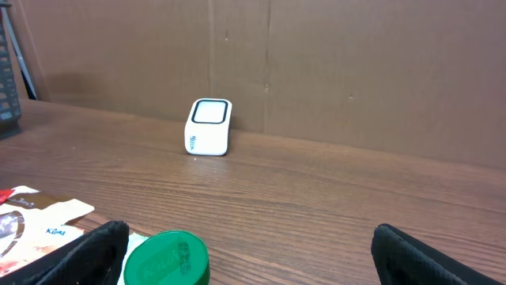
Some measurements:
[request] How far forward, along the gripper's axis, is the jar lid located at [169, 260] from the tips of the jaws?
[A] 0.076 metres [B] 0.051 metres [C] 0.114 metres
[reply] A
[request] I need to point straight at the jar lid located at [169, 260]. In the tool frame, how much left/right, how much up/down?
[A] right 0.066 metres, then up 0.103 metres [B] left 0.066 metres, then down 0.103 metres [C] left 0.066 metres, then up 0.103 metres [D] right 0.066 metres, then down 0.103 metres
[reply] B
